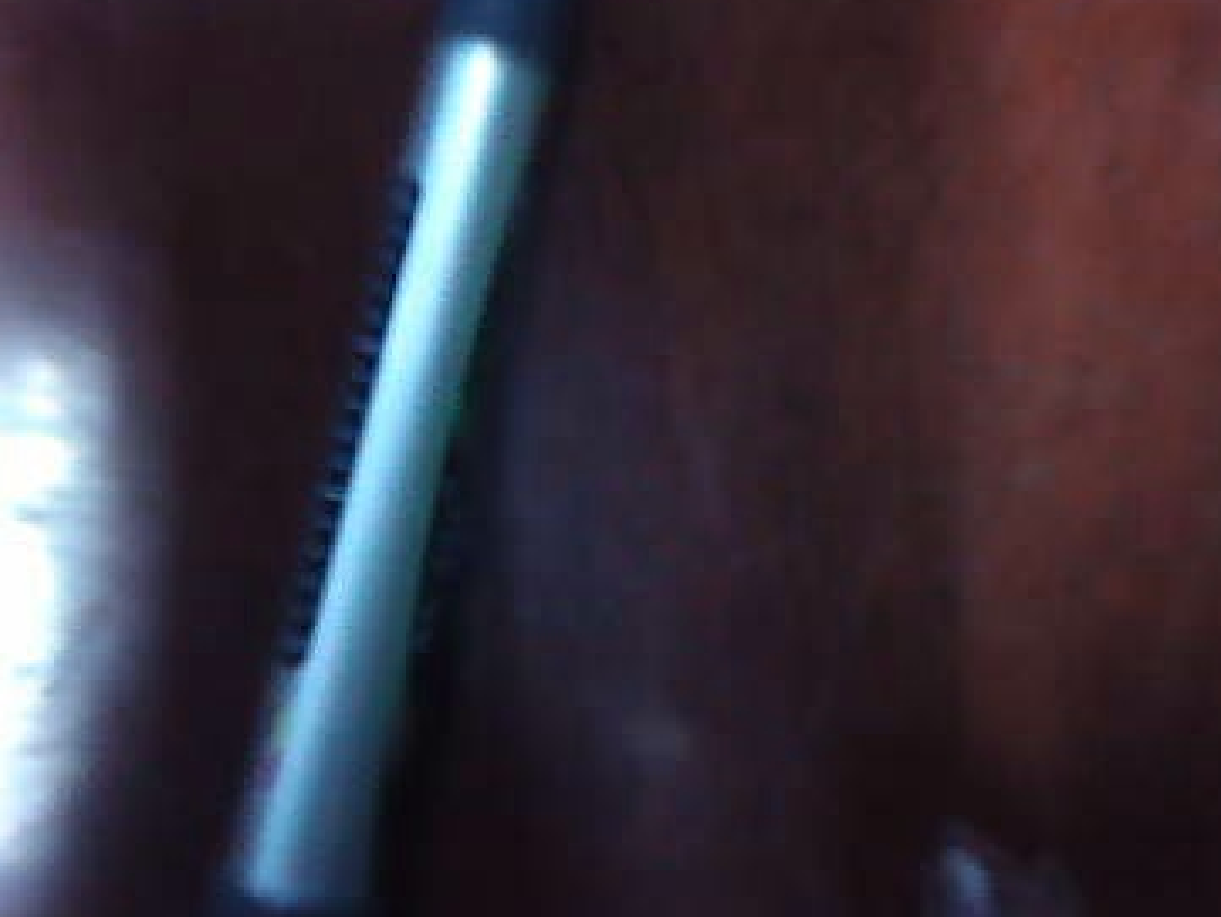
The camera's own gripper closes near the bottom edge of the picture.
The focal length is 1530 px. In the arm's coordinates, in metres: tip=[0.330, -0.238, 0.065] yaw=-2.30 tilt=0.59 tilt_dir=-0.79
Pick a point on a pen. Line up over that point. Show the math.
Pen: pixel (410, 444)
Where the gripper would land: (339, 886)
Error right in the image ≈ 0.004 m
Error up in the image ≈ 0.027 m
Image right, in the arm's axes = (cos(yaw), sin(yaw)) = (cos(-2.30), sin(-2.30)) = (-0.666, -0.746)
Image up, in the arm's axes = (-sin(yaw), cos(yaw)) = (0.746, -0.666)
Move = error right × image right + error up × image up = 0.004 × (-0.666, -0.746) + 0.027 × (0.746, -0.666) = (0.017, -0.021) m
New position = tip + move = (0.330, -0.238) + (0.017, -0.021) = (0.347, -0.259) m
Length of the move = √(0.017² + (-0.021)²) = 0.027 m
Lined up before the move (within 0.02 m)? 0.027 ≥ 0.02, so no
